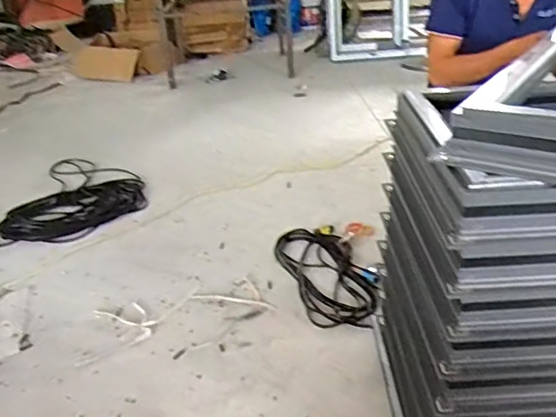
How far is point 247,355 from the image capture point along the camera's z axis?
4.808 ft

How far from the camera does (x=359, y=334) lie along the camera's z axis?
1465 mm

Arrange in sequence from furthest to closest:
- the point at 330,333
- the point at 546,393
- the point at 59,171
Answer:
the point at 59,171 > the point at 330,333 > the point at 546,393

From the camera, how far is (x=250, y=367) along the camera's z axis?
142.7cm

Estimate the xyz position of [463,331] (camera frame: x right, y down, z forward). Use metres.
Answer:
(0.282, 0.188, 0.816)

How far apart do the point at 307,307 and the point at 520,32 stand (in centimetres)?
104.7

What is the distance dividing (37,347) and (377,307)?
38.32 inches

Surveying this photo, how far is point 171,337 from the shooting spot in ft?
5.01

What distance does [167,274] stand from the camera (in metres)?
1.82

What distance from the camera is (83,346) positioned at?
5.001ft

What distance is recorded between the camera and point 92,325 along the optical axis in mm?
1592

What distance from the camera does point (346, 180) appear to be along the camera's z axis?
7.455 feet

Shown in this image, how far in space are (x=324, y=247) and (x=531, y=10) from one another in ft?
3.22

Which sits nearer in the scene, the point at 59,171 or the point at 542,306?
the point at 542,306

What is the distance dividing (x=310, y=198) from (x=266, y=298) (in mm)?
667

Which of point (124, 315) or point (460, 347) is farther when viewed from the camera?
point (124, 315)

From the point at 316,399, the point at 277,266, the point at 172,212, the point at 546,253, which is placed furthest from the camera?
the point at 172,212

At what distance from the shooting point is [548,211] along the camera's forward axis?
0.73 meters

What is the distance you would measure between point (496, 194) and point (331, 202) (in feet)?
4.85

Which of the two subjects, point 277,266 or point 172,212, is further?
point 172,212

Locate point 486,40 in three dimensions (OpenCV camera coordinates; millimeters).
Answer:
(624, -503, 1600)

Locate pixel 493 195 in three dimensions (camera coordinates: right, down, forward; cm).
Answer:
(29.0, -1.7, 71.8)

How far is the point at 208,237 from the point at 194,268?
0.683ft
